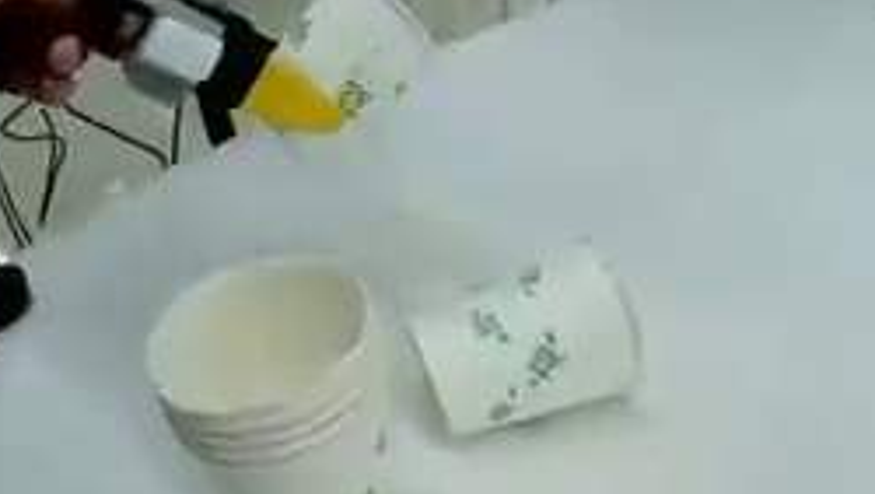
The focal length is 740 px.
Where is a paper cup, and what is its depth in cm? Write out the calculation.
Position in the image: (540, 341)
Edge pixels: (431, 387), (629, 308)
Apparent size = √((629 - 431)² + (387 - 308)²) = 213 px
True size ≈ 8.4 cm
Depth = focal length · true size / apparent size = 740 · 8.4 / 213 = 29.2 cm
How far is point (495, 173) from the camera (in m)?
0.510
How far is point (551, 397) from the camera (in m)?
0.293
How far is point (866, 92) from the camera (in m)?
0.584
